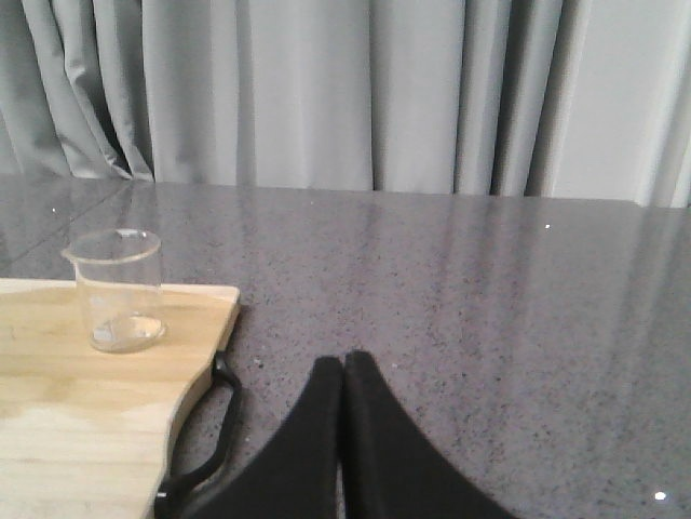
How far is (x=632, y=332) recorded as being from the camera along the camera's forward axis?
401mm

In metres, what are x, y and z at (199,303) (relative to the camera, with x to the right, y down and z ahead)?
(-0.107, 0.040, 0.379)

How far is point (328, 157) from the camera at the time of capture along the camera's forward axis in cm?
71.0

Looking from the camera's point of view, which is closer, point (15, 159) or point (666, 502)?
point (666, 502)

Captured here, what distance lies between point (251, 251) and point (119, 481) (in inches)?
11.98

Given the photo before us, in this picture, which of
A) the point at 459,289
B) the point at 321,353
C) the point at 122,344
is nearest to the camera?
the point at 122,344

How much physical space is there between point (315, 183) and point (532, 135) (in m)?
0.30

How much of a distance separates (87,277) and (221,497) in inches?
10.38

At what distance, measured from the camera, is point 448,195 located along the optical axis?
0.72m

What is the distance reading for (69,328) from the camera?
34.1 centimetres

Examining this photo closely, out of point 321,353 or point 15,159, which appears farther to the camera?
point 15,159

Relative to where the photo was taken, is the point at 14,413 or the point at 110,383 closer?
the point at 14,413

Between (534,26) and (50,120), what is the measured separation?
0.63 m

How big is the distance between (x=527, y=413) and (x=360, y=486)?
26.8cm

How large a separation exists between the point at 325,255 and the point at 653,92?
1.586ft

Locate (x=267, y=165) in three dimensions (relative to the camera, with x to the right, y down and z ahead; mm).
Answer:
(-114, -113, 734)

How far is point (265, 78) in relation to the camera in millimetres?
690

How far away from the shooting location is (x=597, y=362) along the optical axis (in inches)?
14.23

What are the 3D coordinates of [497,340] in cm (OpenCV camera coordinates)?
(10.7, 6.7, 38.5)

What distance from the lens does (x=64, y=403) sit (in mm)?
274

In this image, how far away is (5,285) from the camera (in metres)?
0.39

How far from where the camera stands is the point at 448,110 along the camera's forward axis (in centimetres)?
68.4

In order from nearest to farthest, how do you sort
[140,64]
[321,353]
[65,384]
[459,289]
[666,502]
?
[666,502], [65,384], [321,353], [459,289], [140,64]
